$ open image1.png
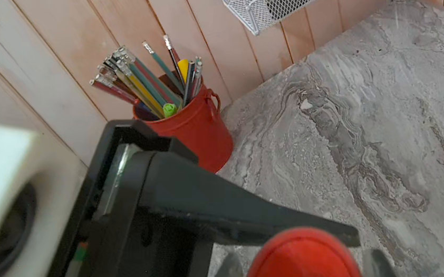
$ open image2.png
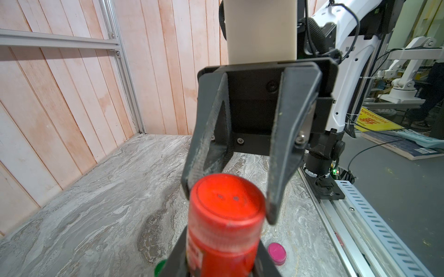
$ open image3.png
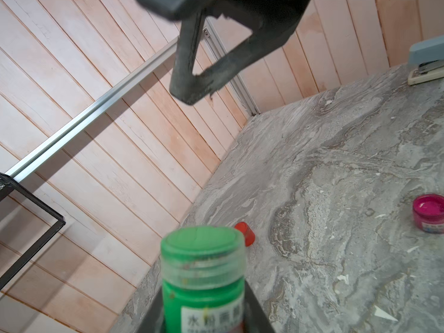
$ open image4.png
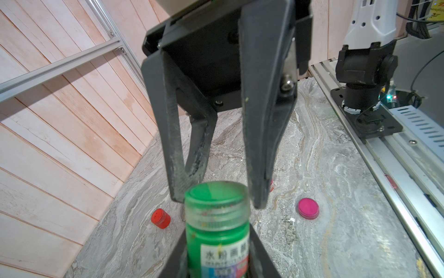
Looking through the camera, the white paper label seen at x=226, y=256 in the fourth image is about 6.1 cm away.
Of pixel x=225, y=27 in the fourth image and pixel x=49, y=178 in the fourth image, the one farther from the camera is pixel x=49, y=178 in the fourth image.
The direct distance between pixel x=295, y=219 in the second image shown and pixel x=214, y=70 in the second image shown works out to 36.9 cm.
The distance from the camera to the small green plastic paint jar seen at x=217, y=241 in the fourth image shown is 6.1 cm.
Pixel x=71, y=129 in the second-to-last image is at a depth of 43.8 cm.
